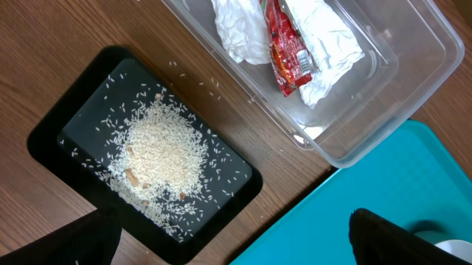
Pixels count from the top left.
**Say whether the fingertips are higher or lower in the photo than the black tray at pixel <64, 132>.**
lower

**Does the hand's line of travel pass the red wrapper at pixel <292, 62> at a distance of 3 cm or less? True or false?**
false

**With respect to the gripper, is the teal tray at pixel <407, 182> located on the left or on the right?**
right

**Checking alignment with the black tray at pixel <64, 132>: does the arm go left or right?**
left

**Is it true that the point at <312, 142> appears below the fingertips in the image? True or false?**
false

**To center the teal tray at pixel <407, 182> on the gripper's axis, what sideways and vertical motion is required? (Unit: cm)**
right 27.5 cm, down 16.8 cm

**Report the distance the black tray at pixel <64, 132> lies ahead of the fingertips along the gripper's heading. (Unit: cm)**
roughly 23.4 cm

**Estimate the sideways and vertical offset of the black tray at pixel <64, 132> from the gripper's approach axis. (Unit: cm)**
left 24.7 cm, down 7.7 cm

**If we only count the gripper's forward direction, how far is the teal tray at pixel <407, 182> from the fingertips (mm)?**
roughly 239 mm

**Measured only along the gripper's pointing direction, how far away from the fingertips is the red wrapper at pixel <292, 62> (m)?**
roughly 0.256 m

